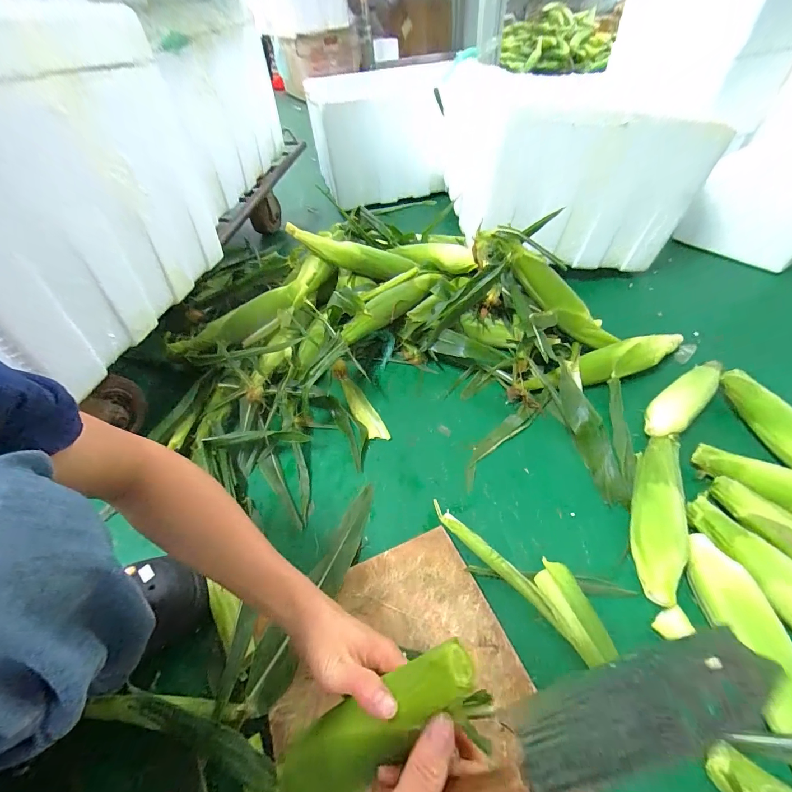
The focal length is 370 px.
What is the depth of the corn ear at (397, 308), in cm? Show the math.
Edges: (341, 334), (442, 276)
Real span ≈ 22.4 cm
Span in pixels = √((442 − 341)² + (334 − 276)²) = 116 px
Depth = focal length × real span ÷ span in pixels = 370 × 22.4 ÷ 116 = 71.4 cm
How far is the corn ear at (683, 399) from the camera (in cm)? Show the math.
Edges: (720, 364), (648, 436)
Real span ≈ 17.0 cm
Span in pixels = √((720 − 648)² + (436 − 364)²) = 102 px
Depth = focal length × real span ÷ span in pixels = 370 × 17.0 ÷ 102 = 61.7 cm
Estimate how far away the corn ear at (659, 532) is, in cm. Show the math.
Edges: (654, 437), (661, 607)
Real span ≈ 22.5 cm
Span in pixels = √((661 − 654)² + (607 − 437)²) = 170 px
Depth = focal length × real span ÷ span in pixels = 370 × 22.5 ÷ 170 = 49.0 cm
